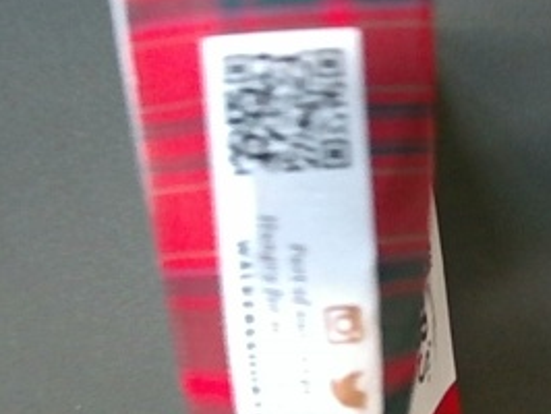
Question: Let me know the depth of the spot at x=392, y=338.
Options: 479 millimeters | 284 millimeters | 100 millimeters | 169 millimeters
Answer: 100 millimeters

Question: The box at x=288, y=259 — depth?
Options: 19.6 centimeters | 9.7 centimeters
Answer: 9.7 centimeters

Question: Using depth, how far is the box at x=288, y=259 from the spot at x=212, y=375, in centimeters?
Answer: 2.0 centimeters

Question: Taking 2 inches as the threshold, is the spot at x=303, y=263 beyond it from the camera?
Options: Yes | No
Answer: Yes

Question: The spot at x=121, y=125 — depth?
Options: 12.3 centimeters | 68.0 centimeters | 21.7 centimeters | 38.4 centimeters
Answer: 21.7 centimeters

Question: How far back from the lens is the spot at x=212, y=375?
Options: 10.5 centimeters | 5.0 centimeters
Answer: 10.5 centimeters

